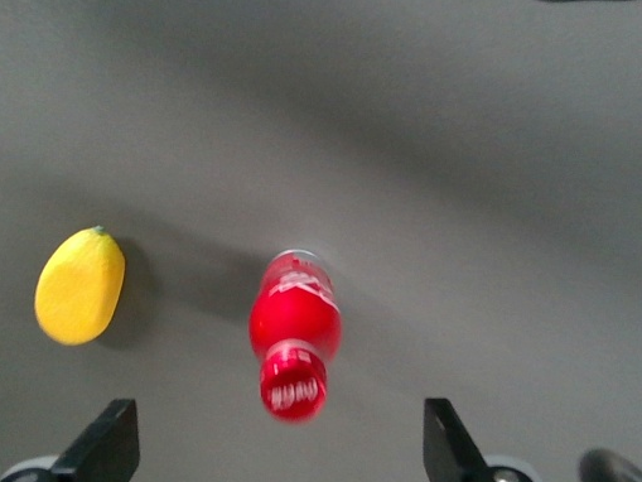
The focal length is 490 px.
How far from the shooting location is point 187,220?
1.150 feet

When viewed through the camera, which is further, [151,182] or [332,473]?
[332,473]

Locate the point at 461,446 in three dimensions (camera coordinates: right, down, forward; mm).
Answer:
(31, 46, 110)

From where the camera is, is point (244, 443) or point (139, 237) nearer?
point (139, 237)

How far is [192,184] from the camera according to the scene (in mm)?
347

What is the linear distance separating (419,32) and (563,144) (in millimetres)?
134

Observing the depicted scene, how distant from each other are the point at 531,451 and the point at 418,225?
0.209 m

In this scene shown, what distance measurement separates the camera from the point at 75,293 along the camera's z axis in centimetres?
31.2

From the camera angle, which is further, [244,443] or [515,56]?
[244,443]

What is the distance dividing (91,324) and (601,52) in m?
0.404

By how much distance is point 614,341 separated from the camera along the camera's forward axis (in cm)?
38.7

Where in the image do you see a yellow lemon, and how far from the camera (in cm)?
(82, 288), 31.3 cm

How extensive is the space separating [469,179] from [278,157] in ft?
0.465

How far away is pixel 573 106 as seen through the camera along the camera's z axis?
0.357 metres

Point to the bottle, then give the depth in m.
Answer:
[294, 323], 0.234 m

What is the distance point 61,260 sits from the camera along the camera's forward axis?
0.311 metres

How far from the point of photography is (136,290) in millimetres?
355

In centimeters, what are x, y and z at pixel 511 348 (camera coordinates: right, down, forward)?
(14.8, 8.4, 38.2)

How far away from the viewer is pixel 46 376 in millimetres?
360
